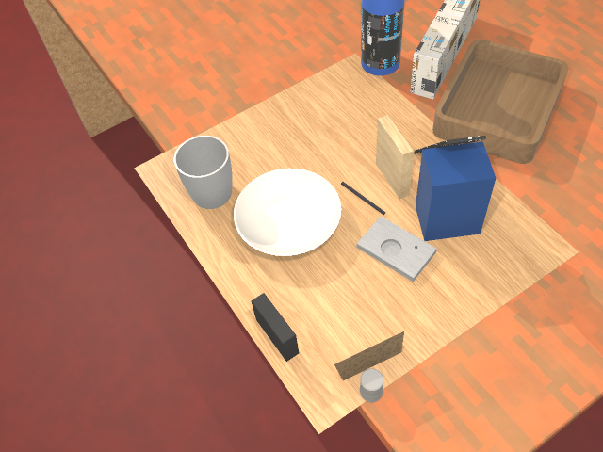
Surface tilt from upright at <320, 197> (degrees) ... 52°
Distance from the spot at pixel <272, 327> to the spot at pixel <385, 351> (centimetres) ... 13.6 cm
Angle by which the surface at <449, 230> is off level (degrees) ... 90°
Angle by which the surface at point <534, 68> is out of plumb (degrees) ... 0°
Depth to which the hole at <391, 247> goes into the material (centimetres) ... 0.6 cm
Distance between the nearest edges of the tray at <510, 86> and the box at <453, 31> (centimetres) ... 2.0 cm
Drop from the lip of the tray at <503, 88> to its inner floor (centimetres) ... 3.4 cm
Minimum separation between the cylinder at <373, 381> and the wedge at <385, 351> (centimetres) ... 1.4 cm
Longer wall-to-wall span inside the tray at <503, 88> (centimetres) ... 17.0 cm
